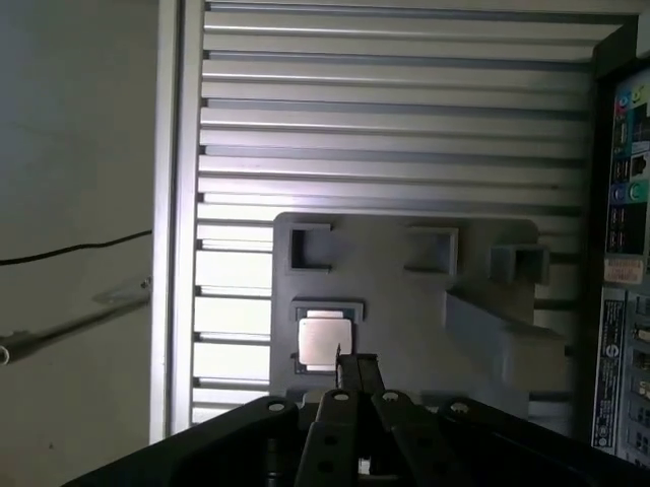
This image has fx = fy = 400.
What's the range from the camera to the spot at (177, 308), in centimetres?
~34.5 centimetres

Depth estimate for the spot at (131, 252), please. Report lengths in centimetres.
~119.3 centimetres

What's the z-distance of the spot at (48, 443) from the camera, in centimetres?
~122.8 centimetres

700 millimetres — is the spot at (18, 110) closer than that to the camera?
no

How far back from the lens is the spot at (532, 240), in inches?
~13.0 inches

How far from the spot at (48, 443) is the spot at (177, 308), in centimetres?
~127.3 centimetres

